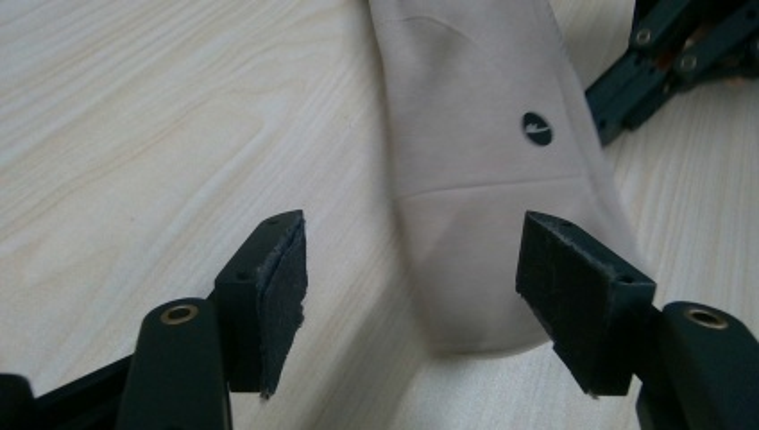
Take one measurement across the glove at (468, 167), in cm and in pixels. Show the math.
Actual span ≈ 8.9 cm
Edge pixels: (395, 193), (593, 125)
Apparent span = √((593 − 395)² + (193 − 125)²) = 209 px
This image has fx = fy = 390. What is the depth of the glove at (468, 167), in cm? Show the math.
Depth = focal length × actual span / apparent span = 390 × 8.9 / 209 = 16.6 cm
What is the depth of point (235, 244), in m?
0.142
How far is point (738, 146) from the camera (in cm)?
21.2
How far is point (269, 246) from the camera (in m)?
0.081
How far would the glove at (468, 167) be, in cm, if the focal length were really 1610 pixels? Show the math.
Depth = focal length × actual span / apparent span = 1610 × 8.9 / 209 = 68.6 cm
